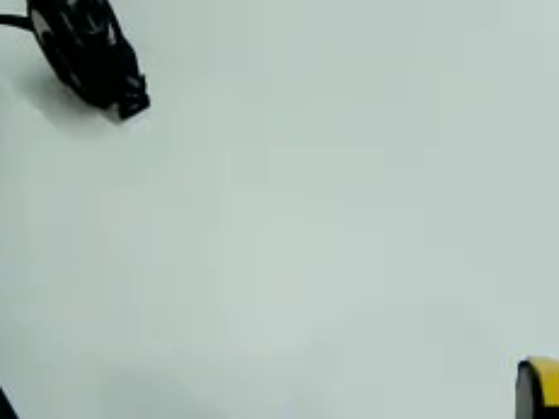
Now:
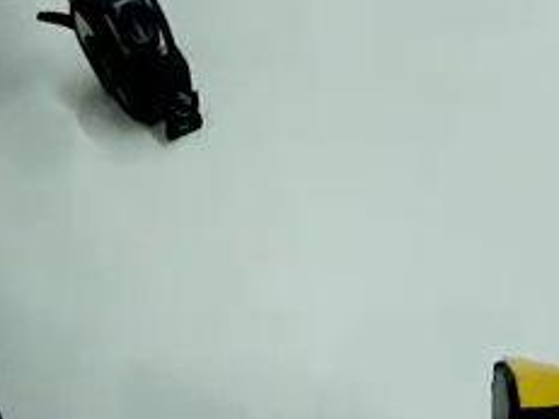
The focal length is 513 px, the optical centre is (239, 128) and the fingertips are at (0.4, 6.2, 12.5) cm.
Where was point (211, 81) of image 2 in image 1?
[157, 68]
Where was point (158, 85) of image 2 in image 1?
[108, 72]
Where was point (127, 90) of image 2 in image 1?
[81, 77]
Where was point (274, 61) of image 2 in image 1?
[214, 49]
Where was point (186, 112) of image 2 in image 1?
[135, 94]
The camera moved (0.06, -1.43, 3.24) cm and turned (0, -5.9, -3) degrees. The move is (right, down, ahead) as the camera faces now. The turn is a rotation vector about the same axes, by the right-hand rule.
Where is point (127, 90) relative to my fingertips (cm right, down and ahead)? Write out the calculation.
Same point in image 1: (81, 77)
Lens distortion: small
Without the rotation = (81, 77) rotated by (0, 5.9, 3) degrees = (140, 72)
Shift in y = 72 − 90 = -18 px
Pixels from centre = 72 − 128 = -56 px
Depth = (focal length × move down − pixels from centre × move ahead) ÷ shift = (513 × (-1.43) − (-56) × 3.24) ÷ (-18) = (-733.59 − (-181.44)) ÷ (-18) = -552.15 ÷ (-18) = 30.7 cm
Right of the camera = (x − centre x) × depth ÷ focal length = (127 − 239) × 30.7 ÷ 513 = -6.7 cm
Down from the camera = (y − centre y) × depth ÷ focal length = (90 − 128) × 30.7 ÷ 513 = -2.3 cm
Offset = (right, down, depth) − fingertips = (-6.7, -2.3, 30.7) − (0.4, 6.2, 12.5) = (-7.1, -8.5, 18.2) cm
Between the fingers? no
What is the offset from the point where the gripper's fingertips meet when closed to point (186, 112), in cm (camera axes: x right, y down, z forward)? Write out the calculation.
Same point in image 1: (135, 94)
Lens distortion: small
Without the rotation = (135, 94) rotated by (0, 5.9, 3) degrees = (191, 91)
Shift in y = 91 − 112 = -21 px
Pixels from centre = 91 − 128 = -37 px
Depth = (focal length × move down − pixels from centre × move ahead) ÷ shift = (513 × (-1.43) − (-37) × 3.24) ÷ (-21) = (-733.59 − (-119.88)) ÷ (-21) = -613.71 ÷ (-21) = 29.2 cm
Right of the camera = (x − centre x) × depth ÷ focal length = (186 − 239) × 29.2 ÷ 513 = -3.0 cm
Down from the camera = (y − centre y) × depth ÷ focal length = (112 − 128) × 29.2 ÷ 513 = -0.9 cm
Offset = (right, down, depth) − fingertips = (-3.0, -0.9, 29.2) − (0.4, 6.2, 12.5) = (-3.4, -7.1, 16.7) cm
Between the fingers? no
